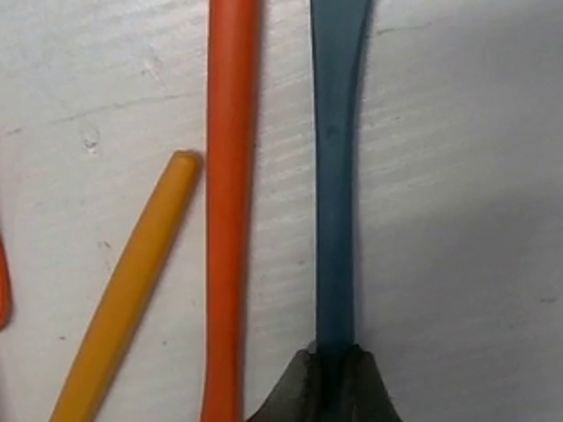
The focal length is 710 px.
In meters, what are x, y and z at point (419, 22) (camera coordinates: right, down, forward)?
(0.024, -0.032, 0.124)

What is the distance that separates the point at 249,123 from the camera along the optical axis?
133mm

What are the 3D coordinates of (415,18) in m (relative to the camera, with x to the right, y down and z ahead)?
(0.023, -0.033, 0.124)

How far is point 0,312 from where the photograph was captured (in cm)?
15.5

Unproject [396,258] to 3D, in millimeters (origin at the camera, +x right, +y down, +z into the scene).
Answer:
(23, 9, 137)

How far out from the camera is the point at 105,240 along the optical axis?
0.148 m

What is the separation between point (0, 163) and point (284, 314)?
0.207ft

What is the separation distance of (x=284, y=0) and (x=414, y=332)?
0.068 metres

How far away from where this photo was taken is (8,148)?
147mm

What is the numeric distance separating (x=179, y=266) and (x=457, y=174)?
5.9cm

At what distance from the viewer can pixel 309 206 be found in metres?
0.138

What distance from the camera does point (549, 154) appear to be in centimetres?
12.6

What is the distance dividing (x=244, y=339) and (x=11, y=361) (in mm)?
54

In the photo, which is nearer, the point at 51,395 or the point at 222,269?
the point at 222,269

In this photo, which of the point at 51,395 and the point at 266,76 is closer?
the point at 266,76

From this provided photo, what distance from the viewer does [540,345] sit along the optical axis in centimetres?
13.6

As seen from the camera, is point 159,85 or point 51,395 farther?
point 51,395

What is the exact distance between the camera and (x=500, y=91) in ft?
0.409

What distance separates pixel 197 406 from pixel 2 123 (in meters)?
0.070

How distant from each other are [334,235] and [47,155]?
0.191ft

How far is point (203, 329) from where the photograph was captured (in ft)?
0.492
